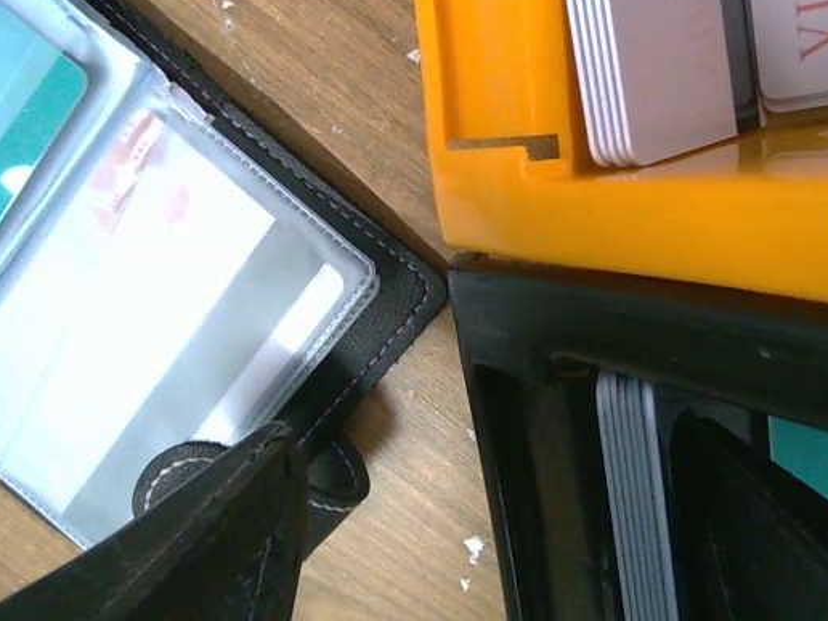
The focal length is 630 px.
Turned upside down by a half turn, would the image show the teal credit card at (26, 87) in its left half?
no
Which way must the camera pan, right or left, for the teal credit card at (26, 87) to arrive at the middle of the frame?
left
